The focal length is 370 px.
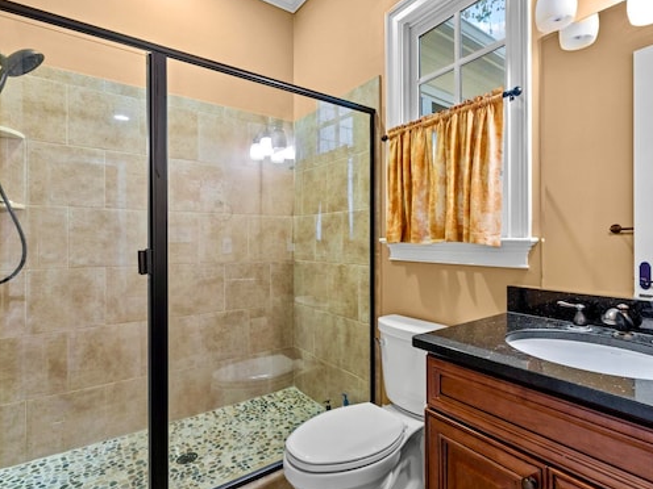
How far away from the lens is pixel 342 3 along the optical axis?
7.36ft

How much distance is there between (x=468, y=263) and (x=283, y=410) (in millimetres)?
1458

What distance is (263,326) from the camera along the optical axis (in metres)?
2.36

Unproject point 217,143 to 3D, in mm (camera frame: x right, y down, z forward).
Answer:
(-622, -586, 2233)

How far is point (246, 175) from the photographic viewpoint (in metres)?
2.30

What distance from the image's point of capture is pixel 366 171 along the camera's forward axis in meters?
2.04

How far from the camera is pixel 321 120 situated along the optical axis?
225cm

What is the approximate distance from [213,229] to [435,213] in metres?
1.26

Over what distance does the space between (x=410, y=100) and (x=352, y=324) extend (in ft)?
4.08

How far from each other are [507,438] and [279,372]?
176 centimetres

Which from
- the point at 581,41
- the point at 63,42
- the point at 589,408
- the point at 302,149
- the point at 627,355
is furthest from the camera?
the point at 302,149

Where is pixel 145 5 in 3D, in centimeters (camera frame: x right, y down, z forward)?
(-101, -135, 221)

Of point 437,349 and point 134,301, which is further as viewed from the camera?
point 134,301

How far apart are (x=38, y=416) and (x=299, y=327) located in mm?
1329

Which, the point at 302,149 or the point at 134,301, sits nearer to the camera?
the point at 134,301

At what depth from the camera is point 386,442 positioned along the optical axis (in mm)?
1251

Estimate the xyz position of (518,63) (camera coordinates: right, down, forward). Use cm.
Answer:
(71, -67, 131)

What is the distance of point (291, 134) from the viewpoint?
2.45m

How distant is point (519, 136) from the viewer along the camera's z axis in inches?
51.5

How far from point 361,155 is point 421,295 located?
0.84m

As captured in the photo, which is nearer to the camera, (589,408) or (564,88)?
(589,408)

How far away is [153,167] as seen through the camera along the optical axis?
1580 millimetres

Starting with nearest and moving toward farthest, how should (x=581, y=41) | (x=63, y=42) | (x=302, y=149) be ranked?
(x=581, y=41) < (x=63, y=42) < (x=302, y=149)
